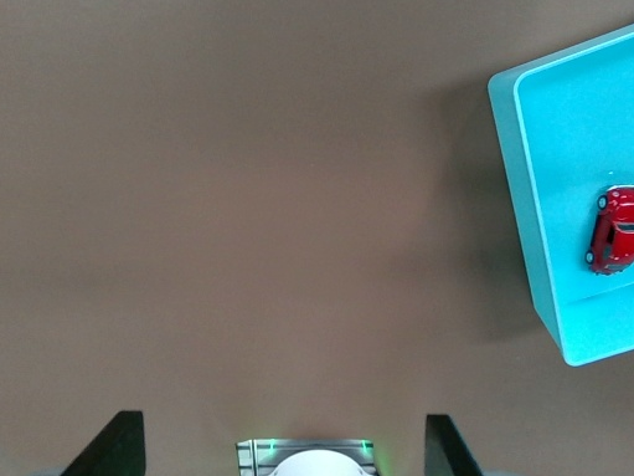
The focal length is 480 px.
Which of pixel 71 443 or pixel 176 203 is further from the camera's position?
pixel 71 443

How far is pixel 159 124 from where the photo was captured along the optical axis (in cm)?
52.1

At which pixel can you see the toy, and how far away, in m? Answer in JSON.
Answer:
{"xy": [616, 229], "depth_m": 0.533}

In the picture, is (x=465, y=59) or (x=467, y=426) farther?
(x=467, y=426)

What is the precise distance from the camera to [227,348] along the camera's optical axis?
62.6 centimetres

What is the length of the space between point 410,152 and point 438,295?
185mm

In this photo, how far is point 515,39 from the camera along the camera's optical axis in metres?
0.492

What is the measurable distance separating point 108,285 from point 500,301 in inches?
19.32

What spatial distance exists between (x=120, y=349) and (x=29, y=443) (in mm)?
225

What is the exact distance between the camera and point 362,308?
606mm

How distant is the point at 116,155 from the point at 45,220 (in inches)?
4.77

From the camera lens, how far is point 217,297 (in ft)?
1.963

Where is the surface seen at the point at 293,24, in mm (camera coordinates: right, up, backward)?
(-24, 214, -486)

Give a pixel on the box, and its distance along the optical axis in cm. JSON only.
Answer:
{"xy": [529, 224], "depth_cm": 49.5}

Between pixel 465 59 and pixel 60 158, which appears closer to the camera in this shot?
pixel 465 59

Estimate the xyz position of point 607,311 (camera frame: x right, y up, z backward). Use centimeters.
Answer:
(34.8, -8.8, -56.7)

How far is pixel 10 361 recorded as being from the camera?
0.631 metres

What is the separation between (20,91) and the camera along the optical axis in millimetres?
508

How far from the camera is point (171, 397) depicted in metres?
0.654
